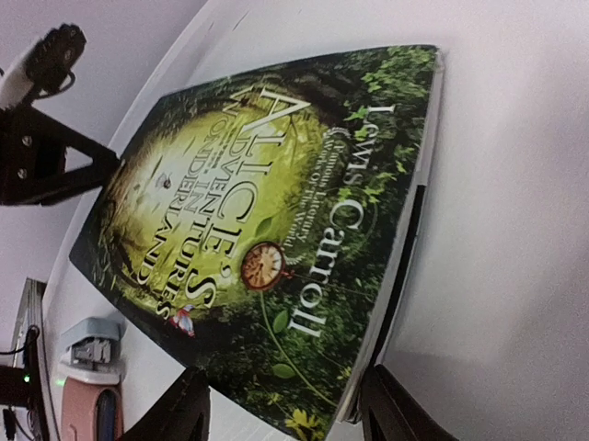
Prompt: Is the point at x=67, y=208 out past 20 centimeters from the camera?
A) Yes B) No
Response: A

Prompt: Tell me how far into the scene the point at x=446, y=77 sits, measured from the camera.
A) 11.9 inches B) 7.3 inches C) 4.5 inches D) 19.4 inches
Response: C

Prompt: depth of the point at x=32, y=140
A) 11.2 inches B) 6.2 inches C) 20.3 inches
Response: B

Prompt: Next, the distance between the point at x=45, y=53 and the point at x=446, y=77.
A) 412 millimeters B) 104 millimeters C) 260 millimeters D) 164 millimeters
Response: C

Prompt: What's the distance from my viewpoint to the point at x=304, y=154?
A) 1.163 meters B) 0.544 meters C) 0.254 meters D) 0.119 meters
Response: D

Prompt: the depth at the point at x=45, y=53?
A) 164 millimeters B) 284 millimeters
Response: A

